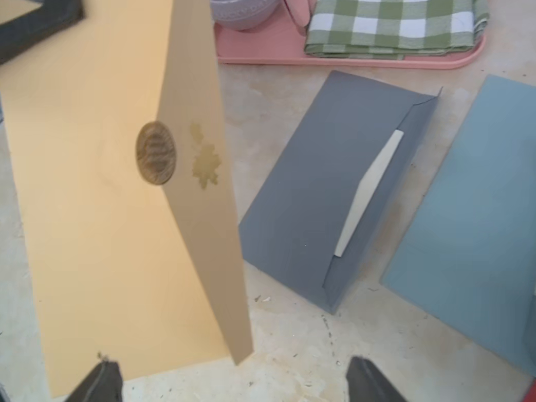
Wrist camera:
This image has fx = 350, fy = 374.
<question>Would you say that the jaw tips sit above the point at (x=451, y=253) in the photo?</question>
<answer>no</answer>
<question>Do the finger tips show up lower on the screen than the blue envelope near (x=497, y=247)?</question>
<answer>yes</answer>
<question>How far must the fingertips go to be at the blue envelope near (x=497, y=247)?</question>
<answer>25.7 cm</answer>
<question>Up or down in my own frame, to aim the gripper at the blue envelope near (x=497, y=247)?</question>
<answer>down</answer>
